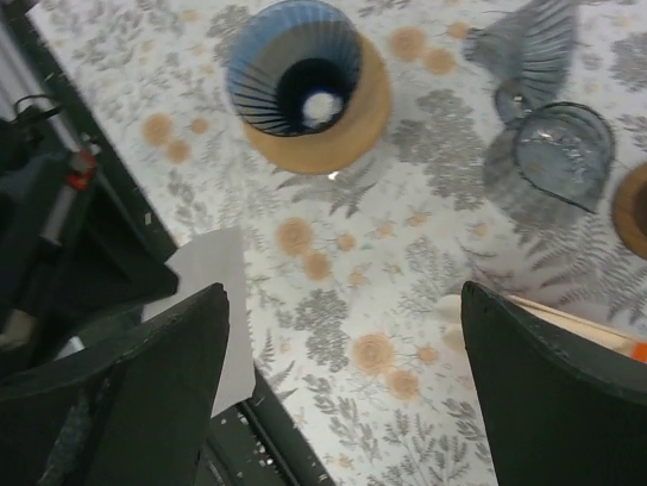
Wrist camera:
From the camera, how far is the dripper at [299, 76]? Answer: 36.3 cm
When you look at this photo, can you tell me which of the two, the point at [250, 37] or the point at [439, 180], is positioned farther away from the camera that took it? Answer: the point at [439, 180]
In terms of distance to the camera, which is greater: the point at [535, 18] or the point at [451, 17]? Answer: the point at [451, 17]
How far is the point at [250, 37] to the point at [552, 113]? Answer: 24.3 cm
